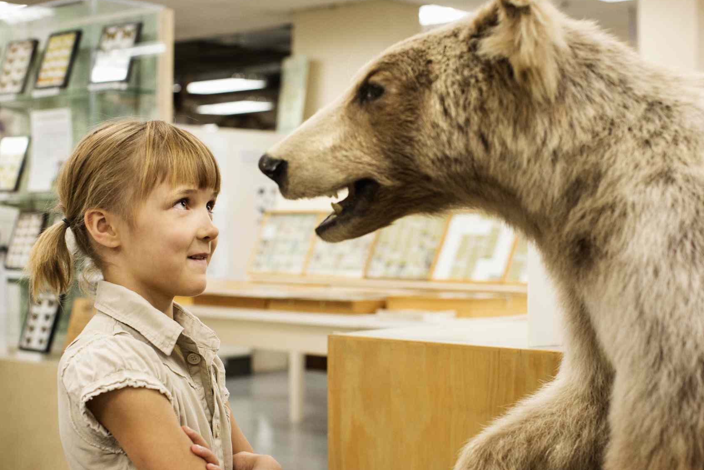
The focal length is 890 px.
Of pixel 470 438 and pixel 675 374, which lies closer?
pixel 675 374

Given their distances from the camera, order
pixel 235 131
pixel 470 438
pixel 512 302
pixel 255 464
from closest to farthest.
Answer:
pixel 255 464, pixel 470 438, pixel 512 302, pixel 235 131

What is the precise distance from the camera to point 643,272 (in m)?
1.11

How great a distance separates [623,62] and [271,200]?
6.77 m

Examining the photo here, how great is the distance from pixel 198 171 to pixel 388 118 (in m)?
0.36

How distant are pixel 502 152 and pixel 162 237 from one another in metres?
0.58

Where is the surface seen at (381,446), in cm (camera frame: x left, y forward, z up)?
(-7, 200, -48)

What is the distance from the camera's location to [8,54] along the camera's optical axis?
14.5 ft

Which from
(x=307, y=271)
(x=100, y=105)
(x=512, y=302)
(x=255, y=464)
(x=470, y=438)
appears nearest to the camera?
(x=255, y=464)

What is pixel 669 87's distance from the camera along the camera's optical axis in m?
1.26

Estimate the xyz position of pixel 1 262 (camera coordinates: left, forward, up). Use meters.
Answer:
(1.71, 4.38, -0.14)

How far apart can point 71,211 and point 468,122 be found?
73cm

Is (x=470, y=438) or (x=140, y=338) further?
(x=470, y=438)

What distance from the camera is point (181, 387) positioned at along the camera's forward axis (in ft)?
4.85

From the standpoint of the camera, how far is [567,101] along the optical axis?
1.25m

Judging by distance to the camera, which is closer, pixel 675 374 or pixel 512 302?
pixel 675 374

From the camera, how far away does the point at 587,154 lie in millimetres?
1229

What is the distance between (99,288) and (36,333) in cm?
279

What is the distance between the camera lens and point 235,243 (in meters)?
7.86

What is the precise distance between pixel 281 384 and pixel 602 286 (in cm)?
734

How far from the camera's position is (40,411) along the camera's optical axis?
3728 mm

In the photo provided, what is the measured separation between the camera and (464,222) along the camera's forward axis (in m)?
5.81

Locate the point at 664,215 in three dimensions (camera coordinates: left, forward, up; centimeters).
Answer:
(-39, 112, 2)
